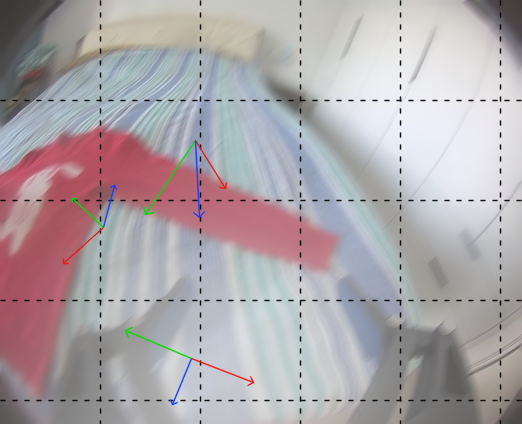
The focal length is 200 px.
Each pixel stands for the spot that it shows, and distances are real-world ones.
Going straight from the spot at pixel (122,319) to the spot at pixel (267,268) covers 6 in.
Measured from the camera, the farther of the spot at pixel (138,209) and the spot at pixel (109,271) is the spot at pixel (138,209).
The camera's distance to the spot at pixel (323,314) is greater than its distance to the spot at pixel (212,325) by 1 in.
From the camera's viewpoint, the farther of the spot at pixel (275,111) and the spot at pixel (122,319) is the spot at pixel (275,111).
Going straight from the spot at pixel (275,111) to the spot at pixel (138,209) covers 18 in.
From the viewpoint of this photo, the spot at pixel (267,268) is 8 in away.
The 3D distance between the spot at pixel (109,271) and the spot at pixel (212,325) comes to 4 in.
